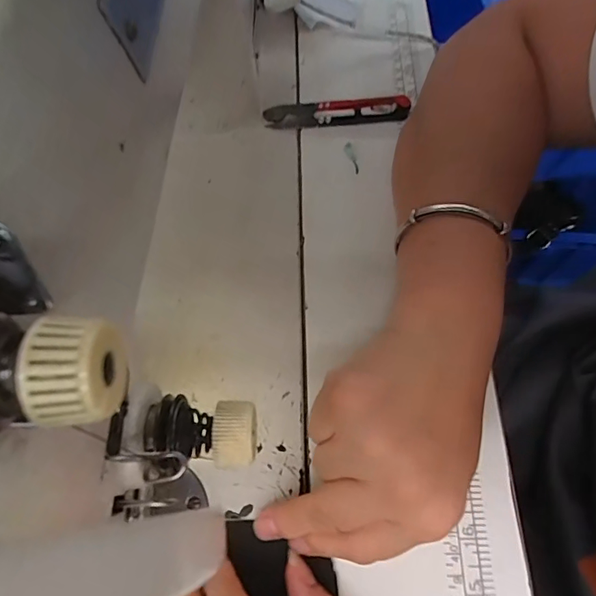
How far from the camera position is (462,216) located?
0.782ft

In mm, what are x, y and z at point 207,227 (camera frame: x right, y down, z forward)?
(-63, -49, 316)

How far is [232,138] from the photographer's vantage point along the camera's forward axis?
335mm

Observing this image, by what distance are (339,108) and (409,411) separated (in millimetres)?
241

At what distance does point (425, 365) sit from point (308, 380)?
0.291ft

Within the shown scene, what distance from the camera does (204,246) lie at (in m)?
0.310

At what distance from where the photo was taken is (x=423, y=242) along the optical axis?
0.795 ft

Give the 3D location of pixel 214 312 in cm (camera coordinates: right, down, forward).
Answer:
(-5.4, 0.9, 29.1)

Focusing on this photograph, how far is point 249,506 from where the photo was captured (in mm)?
249

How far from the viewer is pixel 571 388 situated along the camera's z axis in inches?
15.55

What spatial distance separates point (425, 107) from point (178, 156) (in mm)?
175

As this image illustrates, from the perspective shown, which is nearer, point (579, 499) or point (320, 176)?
point (320, 176)

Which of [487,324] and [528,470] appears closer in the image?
[487,324]

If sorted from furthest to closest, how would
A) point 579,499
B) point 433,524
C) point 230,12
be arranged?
point 579,499 > point 230,12 > point 433,524

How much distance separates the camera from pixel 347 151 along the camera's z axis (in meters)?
0.332

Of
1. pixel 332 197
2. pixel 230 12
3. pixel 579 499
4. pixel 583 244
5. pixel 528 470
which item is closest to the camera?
pixel 230 12

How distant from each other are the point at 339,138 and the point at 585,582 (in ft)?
1.219

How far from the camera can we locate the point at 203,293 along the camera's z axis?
11.62 inches

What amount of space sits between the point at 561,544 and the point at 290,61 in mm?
442

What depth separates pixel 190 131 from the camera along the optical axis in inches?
12.75

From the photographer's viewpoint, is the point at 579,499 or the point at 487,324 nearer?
the point at 487,324

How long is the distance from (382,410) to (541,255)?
0.739 metres

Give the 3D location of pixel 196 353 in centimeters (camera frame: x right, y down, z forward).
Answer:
(-6.3, 3.5, 28.2)
